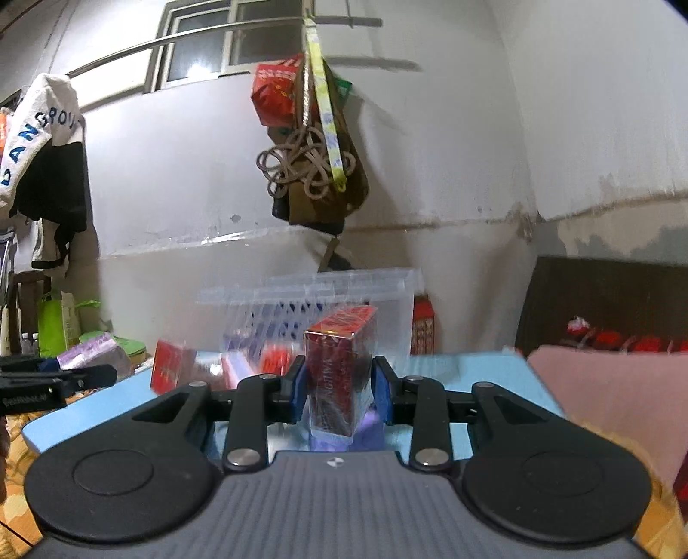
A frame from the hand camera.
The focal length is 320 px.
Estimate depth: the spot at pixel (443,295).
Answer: about 113.9 cm
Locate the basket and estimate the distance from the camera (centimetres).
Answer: (310,297), 32.4 cm
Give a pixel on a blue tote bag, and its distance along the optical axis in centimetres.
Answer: not in the image
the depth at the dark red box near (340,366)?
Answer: about 11.9 cm
